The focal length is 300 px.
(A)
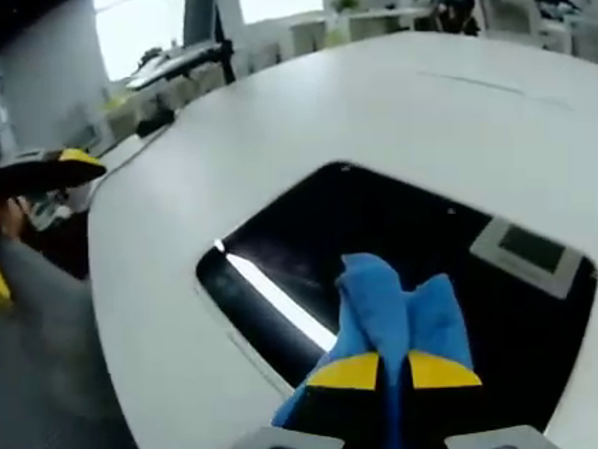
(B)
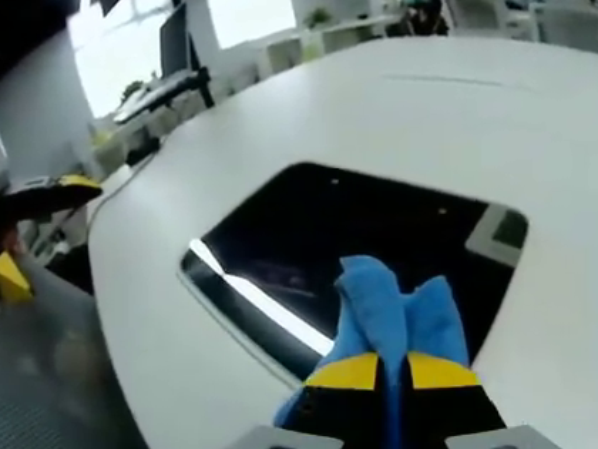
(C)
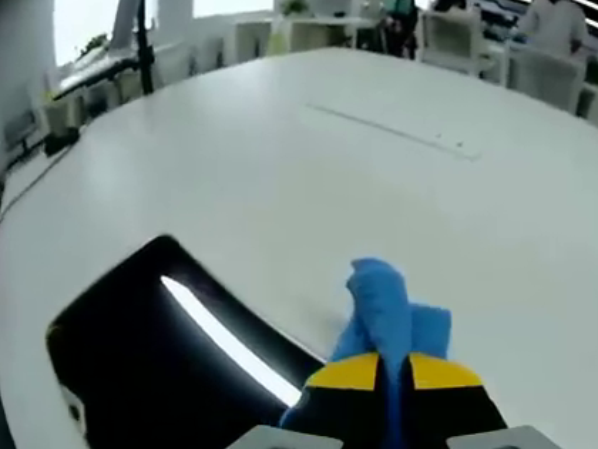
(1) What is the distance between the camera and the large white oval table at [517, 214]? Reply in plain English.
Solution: From the viewpoint of this photo, the large white oval table at [517, 214] is 251 millimeters away.
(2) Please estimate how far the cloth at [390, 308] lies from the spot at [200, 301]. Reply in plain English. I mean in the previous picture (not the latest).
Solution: The distance from the cloth at [390, 308] to the spot at [200, 301] is 145 millimeters.
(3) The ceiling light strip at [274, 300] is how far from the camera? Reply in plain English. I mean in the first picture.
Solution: Relative to the camera, the ceiling light strip at [274, 300] sits at a depth of 170 millimeters.
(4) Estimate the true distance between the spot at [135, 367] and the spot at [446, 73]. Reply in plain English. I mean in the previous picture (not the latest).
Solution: The Euclidean distance from the spot at [135, 367] to the spot at [446, 73] measures 599 millimeters.
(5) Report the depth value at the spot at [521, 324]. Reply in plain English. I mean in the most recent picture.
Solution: The image puts the spot at [521, 324] at a depth of 162 millimeters.
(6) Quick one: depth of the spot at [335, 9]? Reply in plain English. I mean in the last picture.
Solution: The depth at the spot at [335, 9] is 4947 millimeters.
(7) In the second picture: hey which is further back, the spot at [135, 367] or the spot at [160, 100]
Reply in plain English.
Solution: Of the spot at [135, 367] and the spot at [160, 100], the one with the larger depth is the spot at [160, 100].
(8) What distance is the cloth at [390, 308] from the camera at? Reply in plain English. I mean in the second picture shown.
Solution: Measured from the camera, the cloth at [390, 308] is 116 millimeters away.
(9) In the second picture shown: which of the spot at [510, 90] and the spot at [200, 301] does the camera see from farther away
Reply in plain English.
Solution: Seen from the camera, of the spot at [510, 90] and the spot at [200, 301] the further one is the spot at [510, 90].
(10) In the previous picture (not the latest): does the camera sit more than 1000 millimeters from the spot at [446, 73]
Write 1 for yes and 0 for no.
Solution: 0
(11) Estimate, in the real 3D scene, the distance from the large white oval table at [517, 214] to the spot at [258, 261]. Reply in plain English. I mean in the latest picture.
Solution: Going straight from the large white oval table at [517, 214] to the spot at [258, 261] covers 258 millimeters.
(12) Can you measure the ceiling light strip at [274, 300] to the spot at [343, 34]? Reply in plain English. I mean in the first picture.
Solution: Straight-line distance, the ceiling light strip at [274, 300] to the spot at [343, 34]: 4016 millimeters.
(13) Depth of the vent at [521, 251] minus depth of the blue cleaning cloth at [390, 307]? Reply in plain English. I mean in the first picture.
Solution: The camera's distance to the vent at [521, 251] is greater than its distance to the blue cleaning cloth at [390, 307] by 23 millimeters.
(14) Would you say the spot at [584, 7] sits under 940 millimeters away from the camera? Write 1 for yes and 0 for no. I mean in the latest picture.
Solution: 0
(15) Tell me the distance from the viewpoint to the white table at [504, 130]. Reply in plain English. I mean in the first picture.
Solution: The white table at [504, 130] appears at a camera distance of 256 millimeters.
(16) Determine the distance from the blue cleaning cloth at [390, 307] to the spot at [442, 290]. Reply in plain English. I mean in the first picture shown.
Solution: The blue cleaning cloth at [390, 307] and the spot at [442, 290] sit about 27 millimeters from each other.
